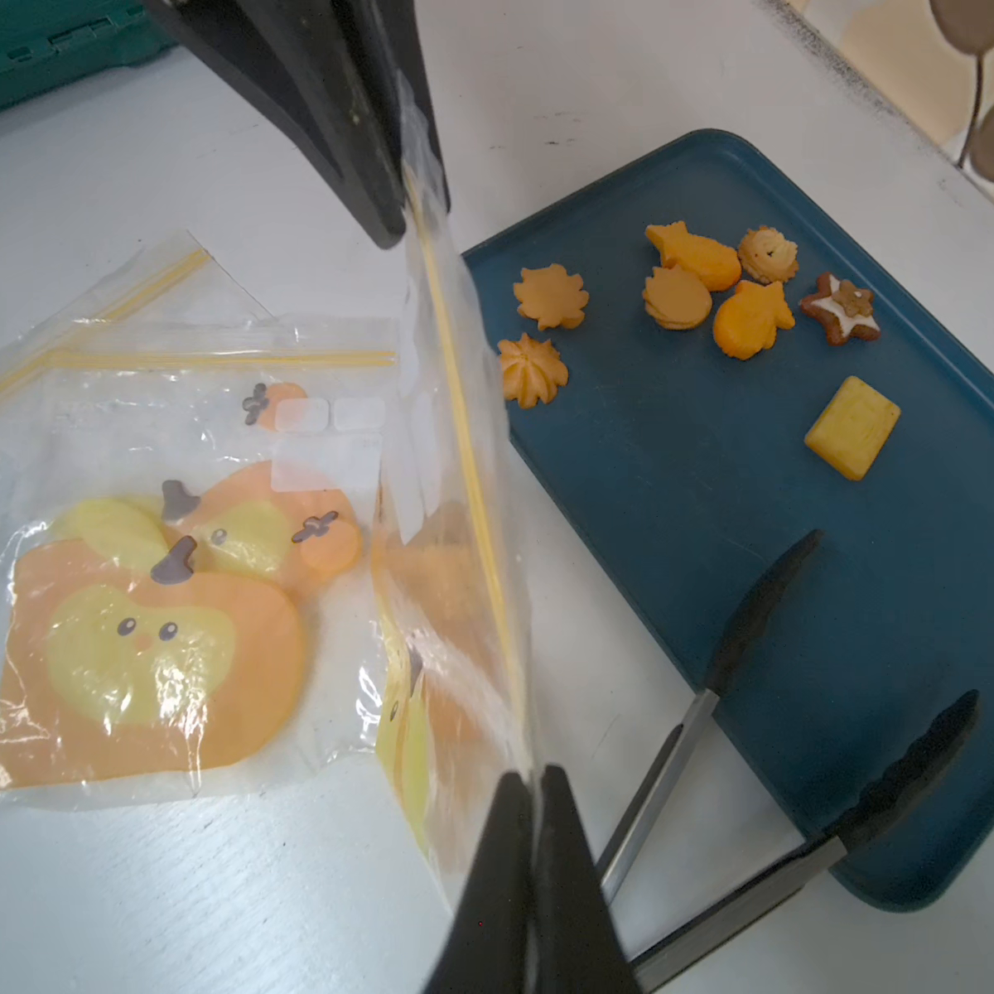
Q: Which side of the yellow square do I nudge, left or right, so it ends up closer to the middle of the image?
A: right
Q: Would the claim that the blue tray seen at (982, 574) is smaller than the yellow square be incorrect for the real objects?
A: yes
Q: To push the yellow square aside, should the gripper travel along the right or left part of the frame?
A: right
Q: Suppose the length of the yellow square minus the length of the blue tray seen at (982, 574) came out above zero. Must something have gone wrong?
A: yes
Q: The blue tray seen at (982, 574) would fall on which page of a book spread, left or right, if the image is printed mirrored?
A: left
